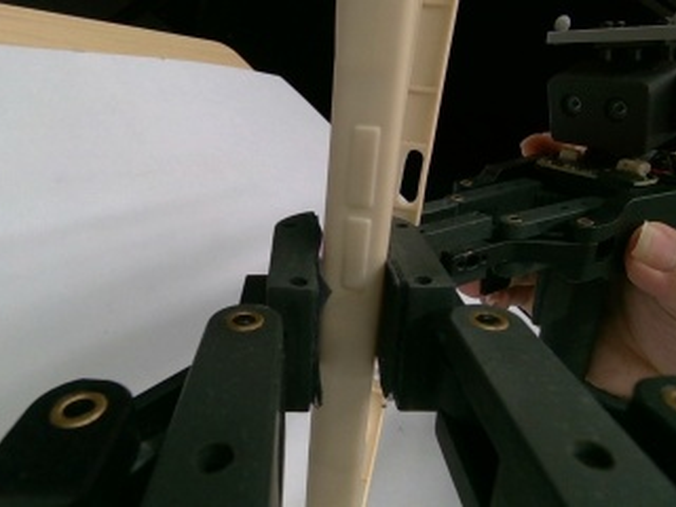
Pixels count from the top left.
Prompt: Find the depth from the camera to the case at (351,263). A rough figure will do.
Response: approx. 9 cm

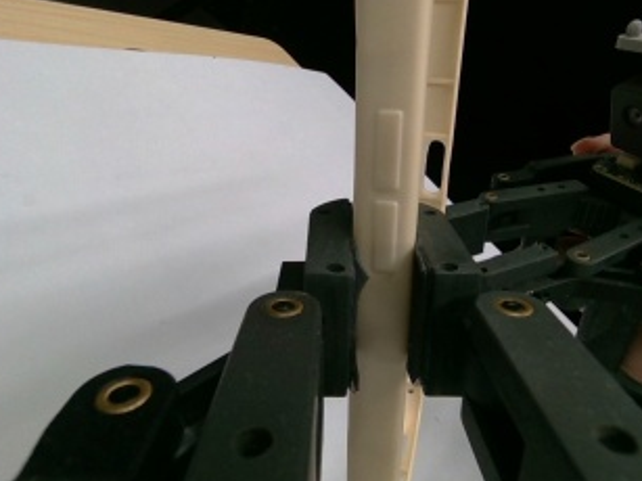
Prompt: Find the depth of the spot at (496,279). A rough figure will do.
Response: approx. 15 cm

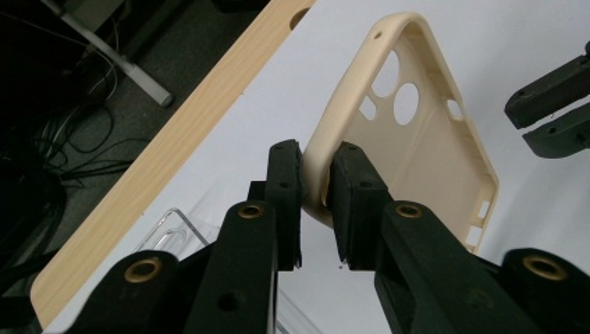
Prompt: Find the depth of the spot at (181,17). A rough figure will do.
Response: approx. 153 cm

